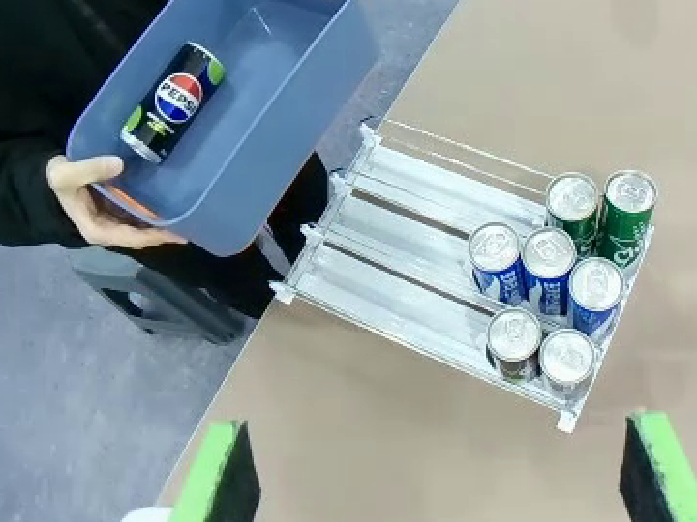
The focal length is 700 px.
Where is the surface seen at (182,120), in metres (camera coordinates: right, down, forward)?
(-0.169, -0.138, 0.678)

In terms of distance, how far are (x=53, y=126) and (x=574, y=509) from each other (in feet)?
2.251

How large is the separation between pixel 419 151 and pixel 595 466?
0.436m

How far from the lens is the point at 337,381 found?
79.3 cm

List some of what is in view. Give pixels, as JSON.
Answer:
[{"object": "blue plastic bin", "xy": [273, 64]}]

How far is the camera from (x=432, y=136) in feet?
2.836

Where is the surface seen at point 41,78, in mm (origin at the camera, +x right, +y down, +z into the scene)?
(-322, -181, 657)

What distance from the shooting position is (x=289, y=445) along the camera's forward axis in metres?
0.782

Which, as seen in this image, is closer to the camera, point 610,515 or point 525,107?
point 610,515

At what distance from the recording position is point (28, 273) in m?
2.124

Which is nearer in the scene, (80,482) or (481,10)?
(481,10)

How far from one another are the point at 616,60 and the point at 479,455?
52.9 cm

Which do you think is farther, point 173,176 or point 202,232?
point 173,176

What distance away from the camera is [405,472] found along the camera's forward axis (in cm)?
73.6

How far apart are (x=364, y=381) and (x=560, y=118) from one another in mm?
402

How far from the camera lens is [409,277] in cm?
80.7

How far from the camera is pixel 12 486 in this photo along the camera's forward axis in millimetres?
1874

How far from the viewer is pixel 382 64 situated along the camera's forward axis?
2059 mm
